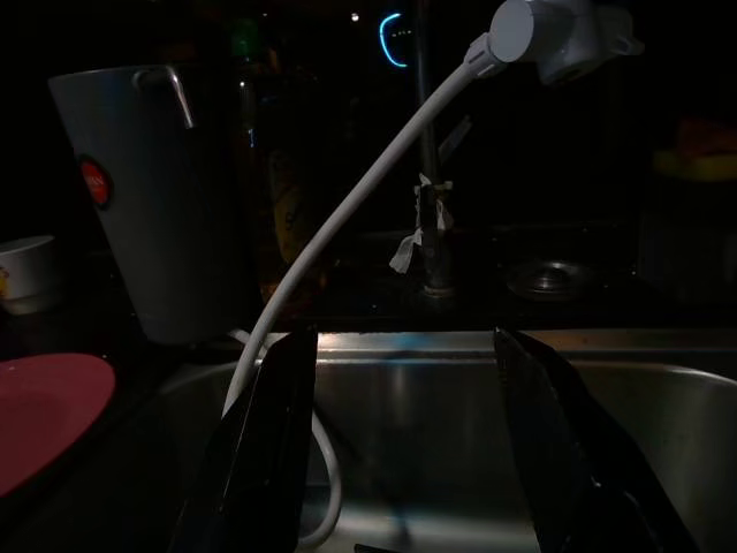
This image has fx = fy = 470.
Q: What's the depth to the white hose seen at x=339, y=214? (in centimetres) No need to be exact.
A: 33
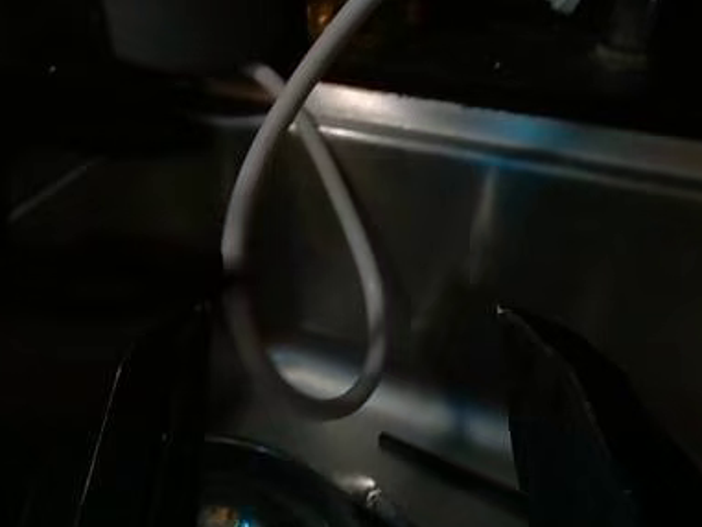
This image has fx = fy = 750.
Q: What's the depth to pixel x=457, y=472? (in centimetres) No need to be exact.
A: 47
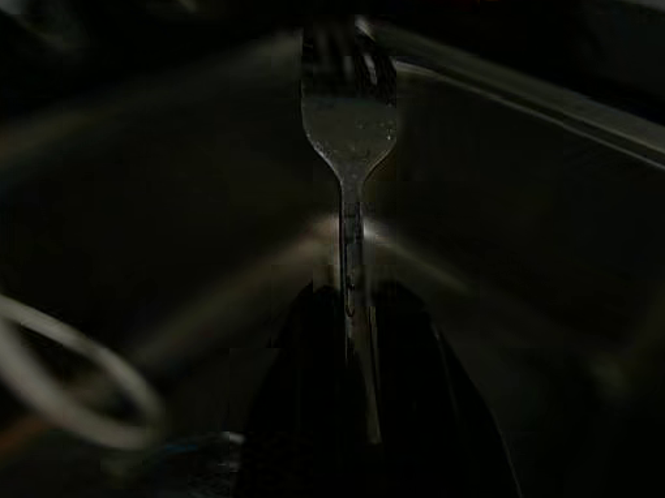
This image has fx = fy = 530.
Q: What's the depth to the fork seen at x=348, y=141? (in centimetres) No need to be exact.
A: 12
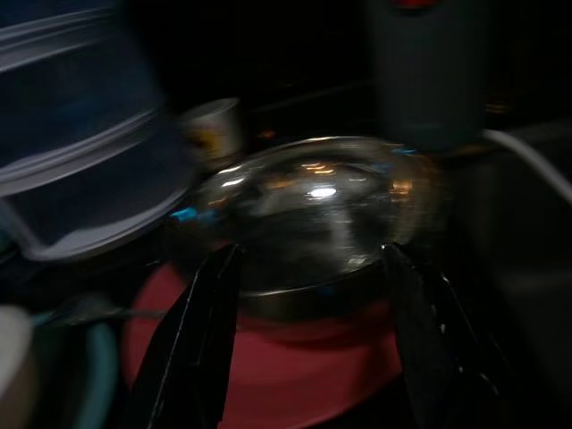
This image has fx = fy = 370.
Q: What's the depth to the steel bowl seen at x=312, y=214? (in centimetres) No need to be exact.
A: 23
